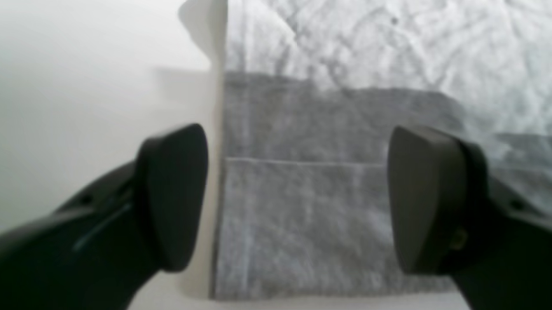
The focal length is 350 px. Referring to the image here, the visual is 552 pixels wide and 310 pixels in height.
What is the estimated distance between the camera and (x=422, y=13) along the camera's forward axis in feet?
0.948

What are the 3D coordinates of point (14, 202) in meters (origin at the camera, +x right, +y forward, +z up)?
(-0.191, 0.267, -0.036)

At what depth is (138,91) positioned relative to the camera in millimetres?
289

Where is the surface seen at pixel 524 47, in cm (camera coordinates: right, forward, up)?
(20.7, 27.5, 9.0)

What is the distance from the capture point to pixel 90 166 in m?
0.273

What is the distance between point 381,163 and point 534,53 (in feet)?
0.539

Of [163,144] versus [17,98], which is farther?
[17,98]

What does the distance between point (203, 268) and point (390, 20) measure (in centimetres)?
24.6

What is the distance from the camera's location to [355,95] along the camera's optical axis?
0.272 m

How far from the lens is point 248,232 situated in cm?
24.7

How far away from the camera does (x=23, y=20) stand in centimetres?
31.8

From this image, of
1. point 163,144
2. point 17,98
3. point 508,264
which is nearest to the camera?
point 508,264

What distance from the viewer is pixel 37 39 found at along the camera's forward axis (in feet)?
1.022

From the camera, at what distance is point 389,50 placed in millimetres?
281

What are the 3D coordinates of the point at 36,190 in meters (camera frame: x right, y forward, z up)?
(-0.177, 0.269, -0.027)

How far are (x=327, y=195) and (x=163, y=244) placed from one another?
0.177 meters

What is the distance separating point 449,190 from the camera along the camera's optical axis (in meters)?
0.072

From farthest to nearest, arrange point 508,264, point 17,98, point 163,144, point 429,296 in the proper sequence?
point 17,98 > point 429,296 > point 163,144 > point 508,264

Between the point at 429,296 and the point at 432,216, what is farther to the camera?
the point at 429,296

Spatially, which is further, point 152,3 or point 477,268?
point 152,3

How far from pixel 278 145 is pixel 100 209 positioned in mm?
195

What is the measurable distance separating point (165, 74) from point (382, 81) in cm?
17.5

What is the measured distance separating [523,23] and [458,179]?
295mm
